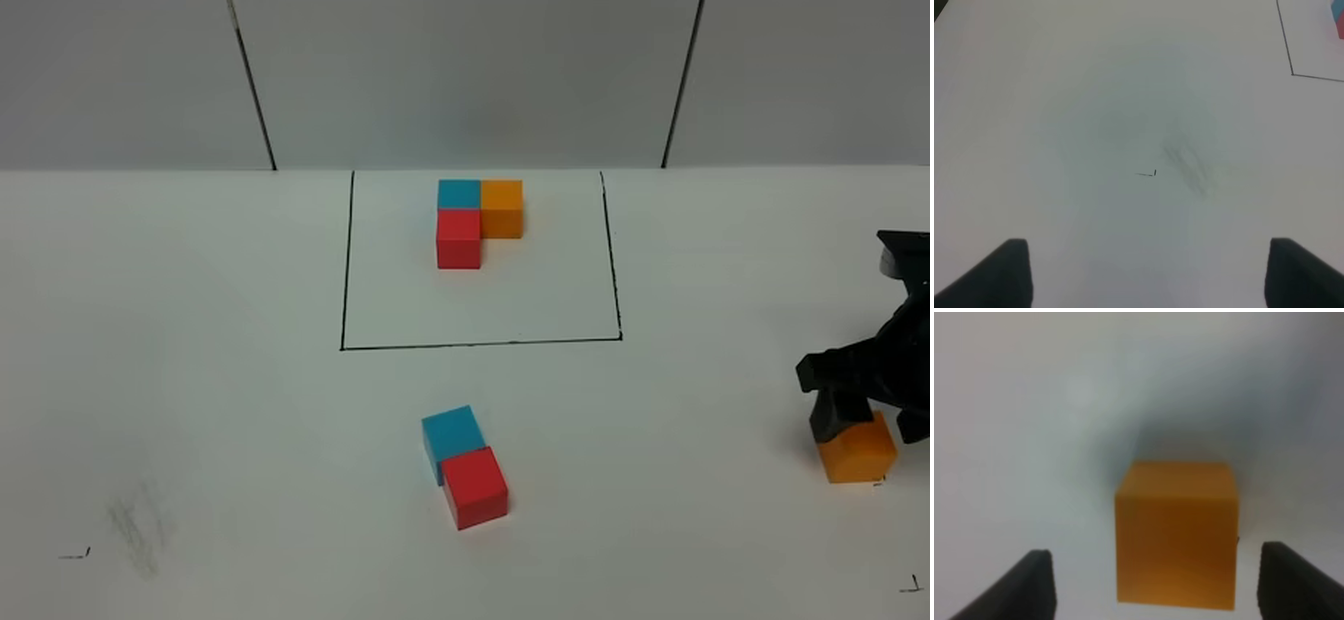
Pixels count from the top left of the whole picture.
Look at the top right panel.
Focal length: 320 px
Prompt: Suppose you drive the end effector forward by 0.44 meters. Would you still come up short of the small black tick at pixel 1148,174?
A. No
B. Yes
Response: A. No

